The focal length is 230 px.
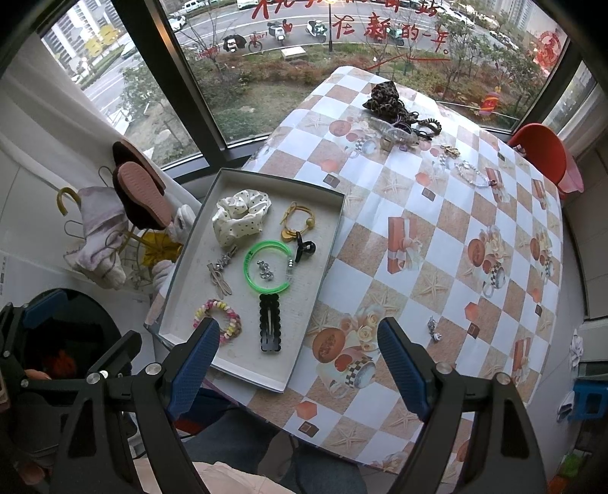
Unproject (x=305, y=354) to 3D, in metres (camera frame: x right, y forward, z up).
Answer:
(0.011, 0.310, -0.135)

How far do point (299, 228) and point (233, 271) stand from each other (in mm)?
119

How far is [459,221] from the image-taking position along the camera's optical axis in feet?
1.118

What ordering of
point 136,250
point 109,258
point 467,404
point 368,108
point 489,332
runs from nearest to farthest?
point 467,404, point 489,332, point 368,108, point 109,258, point 136,250

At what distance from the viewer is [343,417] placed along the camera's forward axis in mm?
278

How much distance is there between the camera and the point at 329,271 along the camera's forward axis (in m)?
0.339

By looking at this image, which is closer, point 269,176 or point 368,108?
point 269,176

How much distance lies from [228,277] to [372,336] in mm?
229

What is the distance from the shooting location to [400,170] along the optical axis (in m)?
0.376

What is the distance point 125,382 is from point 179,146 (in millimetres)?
1605

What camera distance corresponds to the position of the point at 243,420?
0.373m

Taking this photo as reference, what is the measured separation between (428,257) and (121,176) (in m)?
0.630

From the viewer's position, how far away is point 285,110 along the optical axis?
1006 mm

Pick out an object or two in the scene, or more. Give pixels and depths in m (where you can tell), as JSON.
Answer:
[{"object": "clear beaded bracelet", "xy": [473, 174]}, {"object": "small silver metal trinket", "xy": [433, 328], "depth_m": 0.300}]

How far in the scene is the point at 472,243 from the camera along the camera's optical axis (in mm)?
328

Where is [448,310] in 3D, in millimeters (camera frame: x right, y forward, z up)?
(236, 305, -80)

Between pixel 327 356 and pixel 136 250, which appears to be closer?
pixel 327 356

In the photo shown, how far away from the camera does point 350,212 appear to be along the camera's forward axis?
360 mm
